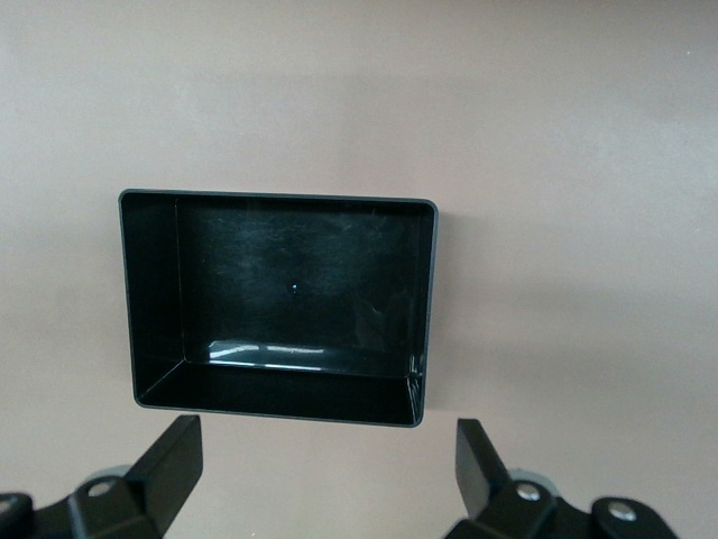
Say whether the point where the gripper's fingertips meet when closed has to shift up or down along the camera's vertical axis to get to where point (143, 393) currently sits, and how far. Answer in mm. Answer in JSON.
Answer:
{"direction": "down", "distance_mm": 76}

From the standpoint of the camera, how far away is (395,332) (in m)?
0.541

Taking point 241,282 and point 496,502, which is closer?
point 496,502

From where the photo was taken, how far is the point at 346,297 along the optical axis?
539 mm

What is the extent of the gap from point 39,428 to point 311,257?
467 millimetres

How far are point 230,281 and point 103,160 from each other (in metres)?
0.216

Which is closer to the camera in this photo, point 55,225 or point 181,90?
point 181,90

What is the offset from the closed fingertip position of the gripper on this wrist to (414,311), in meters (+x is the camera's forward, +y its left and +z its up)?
(0.369, -0.075, 0.010)

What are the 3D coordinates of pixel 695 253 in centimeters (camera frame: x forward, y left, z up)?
(50.2, -38.9, 2.1)

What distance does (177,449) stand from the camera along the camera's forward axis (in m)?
0.130

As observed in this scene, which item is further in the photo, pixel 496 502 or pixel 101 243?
pixel 101 243

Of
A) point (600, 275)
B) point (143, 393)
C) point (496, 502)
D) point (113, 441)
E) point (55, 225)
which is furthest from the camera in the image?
point (113, 441)

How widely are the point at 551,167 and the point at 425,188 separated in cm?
14.5

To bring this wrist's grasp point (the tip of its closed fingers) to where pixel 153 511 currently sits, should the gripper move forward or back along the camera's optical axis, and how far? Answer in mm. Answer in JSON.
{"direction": "back", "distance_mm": 48}

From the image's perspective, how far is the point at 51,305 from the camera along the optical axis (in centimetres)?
57.3

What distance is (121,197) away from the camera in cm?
44.0

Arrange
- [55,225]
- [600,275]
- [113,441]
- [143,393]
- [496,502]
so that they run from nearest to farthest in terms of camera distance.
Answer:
1. [496,502]
2. [143,393]
3. [600,275]
4. [55,225]
5. [113,441]

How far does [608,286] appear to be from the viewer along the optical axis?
51.6 centimetres

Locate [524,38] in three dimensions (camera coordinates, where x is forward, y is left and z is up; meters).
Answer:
(0.472, -0.178, 0.255)

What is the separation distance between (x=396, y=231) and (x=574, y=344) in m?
0.260

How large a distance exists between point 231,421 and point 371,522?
0.786 feet

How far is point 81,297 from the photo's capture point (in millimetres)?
567

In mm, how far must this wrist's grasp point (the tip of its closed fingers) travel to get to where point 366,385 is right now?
377

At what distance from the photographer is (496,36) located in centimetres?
47.4

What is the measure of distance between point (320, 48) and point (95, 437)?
597 mm

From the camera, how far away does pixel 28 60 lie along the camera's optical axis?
1.690 ft

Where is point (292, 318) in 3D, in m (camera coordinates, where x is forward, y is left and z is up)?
(0.547, 0.088, -0.059)
